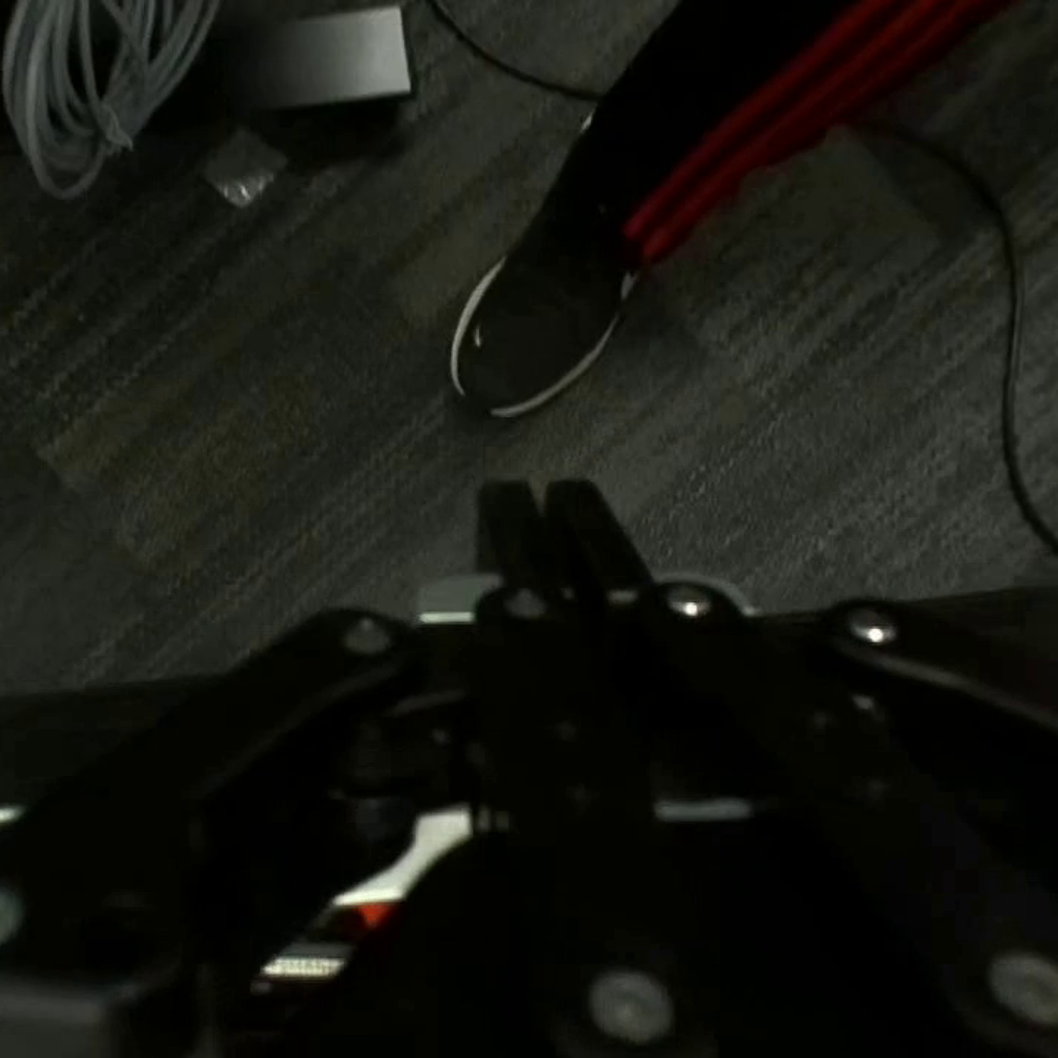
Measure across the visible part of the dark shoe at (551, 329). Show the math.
Actual size ≈ 12.6 cm
Edge pixels: (485, 276), (592, 362)
Size in the image = sqrt((592 - 485)^2 + (362 - 276)^2) = 137 px
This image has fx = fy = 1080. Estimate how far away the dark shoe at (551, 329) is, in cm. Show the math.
Distance = focal length * actual size / size in the image = 1080 * 12.6 / 137 = 99.3 cm
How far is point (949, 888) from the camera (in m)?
0.074
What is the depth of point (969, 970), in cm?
6.9
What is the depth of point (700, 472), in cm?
103.1
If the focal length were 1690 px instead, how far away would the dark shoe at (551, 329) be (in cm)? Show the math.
Distance = focal length * actual size / size in the image = 1690 * 12.6 / 137 = 155.4 cm
